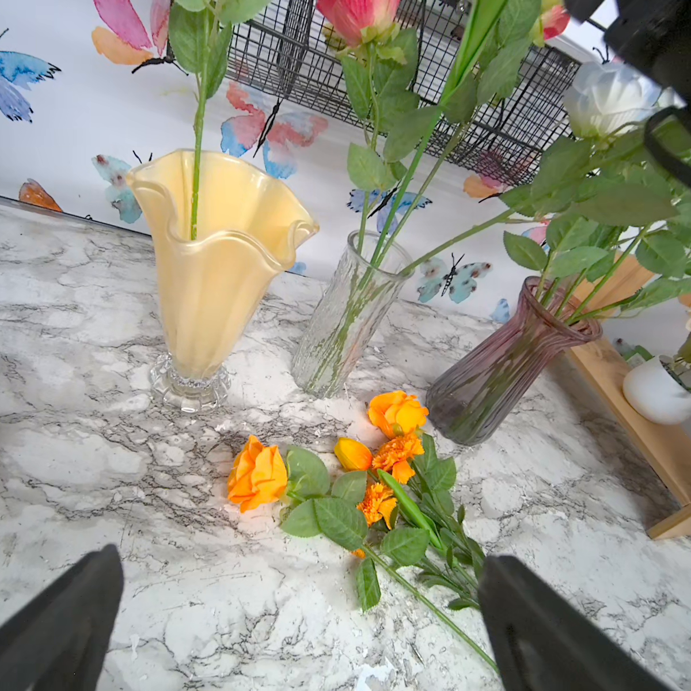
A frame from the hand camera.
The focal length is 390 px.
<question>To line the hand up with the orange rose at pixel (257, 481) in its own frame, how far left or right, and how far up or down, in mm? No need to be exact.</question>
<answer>38 mm left / 172 mm down</answer>
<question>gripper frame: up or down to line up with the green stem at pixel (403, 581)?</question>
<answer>down</answer>
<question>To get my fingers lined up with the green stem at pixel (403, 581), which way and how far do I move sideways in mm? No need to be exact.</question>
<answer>101 mm right</answer>
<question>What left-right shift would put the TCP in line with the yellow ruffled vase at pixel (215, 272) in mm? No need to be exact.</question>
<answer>62 mm left</answer>
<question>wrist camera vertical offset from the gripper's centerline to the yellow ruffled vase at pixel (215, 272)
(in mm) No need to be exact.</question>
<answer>9 mm up</answer>
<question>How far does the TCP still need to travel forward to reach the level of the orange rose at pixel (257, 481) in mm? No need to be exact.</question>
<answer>206 mm</answer>
